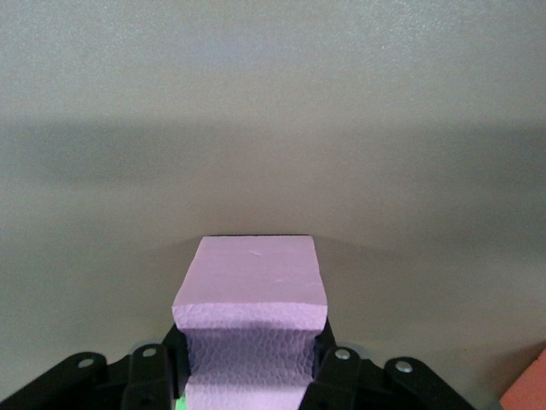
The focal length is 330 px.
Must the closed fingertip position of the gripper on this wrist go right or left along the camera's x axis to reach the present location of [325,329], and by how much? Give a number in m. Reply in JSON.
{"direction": "right", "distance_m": 0.031}

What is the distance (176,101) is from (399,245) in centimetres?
13.9

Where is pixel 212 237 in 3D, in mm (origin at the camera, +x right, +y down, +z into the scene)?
(-35, 15, 180)

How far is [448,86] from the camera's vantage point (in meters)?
0.153

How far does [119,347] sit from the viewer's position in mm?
212

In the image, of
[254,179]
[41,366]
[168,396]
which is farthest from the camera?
[41,366]

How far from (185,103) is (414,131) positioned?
11.1cm

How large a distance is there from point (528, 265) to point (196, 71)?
0.678 ft

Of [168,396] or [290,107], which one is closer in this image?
[168,396]

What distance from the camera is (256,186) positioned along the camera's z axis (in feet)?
0.559

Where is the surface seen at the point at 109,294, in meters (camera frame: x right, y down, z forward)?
(-0.100, 0.051, 0.197)

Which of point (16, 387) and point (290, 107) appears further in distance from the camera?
point (16, 387)

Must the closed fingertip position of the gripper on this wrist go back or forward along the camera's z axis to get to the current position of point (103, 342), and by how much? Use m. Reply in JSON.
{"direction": "forward", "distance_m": 0.046}

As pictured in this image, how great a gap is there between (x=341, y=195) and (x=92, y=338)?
180 millimetres

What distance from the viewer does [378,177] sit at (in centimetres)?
16.9

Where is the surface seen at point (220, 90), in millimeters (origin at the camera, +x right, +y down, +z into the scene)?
(-26, -55, 155)

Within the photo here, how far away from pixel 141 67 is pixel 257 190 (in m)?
0.079

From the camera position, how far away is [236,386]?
0.134 m

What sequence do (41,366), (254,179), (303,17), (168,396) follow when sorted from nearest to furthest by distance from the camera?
(168,396) → (303,17) → (254,179) → (41,366)

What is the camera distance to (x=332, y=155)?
0.541 feet

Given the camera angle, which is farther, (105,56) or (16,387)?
(16,387)

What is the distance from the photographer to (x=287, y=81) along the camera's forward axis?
0.501 feet

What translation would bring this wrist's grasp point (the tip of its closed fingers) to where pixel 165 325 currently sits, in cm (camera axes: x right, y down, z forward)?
(-5.9, 1.1, 4.1)

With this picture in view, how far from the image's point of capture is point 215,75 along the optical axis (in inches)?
5.99

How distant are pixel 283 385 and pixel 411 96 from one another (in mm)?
140

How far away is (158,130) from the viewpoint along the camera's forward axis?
0.530 feet

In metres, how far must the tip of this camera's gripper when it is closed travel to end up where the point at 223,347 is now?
0.038
